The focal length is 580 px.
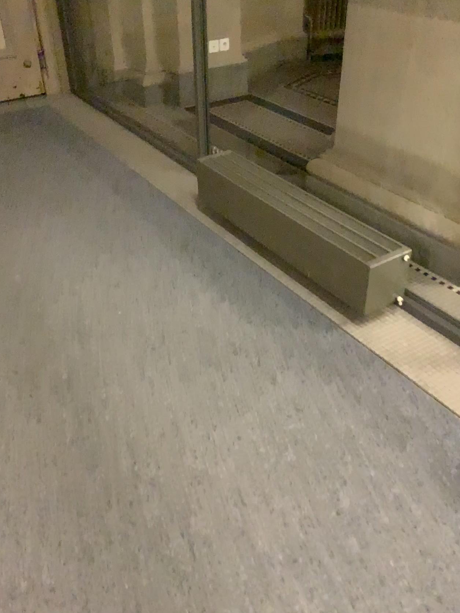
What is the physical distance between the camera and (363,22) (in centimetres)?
252

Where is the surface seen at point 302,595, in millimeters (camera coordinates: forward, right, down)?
(1341, 168, 669)

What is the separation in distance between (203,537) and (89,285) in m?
1.28

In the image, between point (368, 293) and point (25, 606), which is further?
point (368, 293)

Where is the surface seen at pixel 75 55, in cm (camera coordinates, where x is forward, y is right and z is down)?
(458, -122, -197)

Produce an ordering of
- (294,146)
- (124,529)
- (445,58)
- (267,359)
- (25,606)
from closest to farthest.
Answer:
(25,606), (124,529), (267,359), (445,58), (294,146)

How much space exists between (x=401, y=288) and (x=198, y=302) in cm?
78

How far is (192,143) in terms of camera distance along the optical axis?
10.5ft

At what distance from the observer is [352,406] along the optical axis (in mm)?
1834

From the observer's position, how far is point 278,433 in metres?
1.74

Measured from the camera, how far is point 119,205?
3027 mm

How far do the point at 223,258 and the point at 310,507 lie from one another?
51.4 inches

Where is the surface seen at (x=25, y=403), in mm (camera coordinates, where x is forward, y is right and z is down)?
(1856, -654, 311)

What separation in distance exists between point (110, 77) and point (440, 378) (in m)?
3.69

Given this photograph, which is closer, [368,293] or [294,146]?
[368,293]

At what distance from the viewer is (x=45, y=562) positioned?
1.41 m

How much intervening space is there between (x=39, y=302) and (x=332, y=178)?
153 cm

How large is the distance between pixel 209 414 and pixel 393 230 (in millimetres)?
1294

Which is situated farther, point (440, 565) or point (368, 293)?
point (368, 293)

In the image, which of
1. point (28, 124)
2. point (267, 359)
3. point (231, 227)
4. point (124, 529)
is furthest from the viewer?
point (28, 124)

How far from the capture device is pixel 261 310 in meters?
2.26

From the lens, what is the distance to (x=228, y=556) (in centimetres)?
142

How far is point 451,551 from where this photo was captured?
1424mm
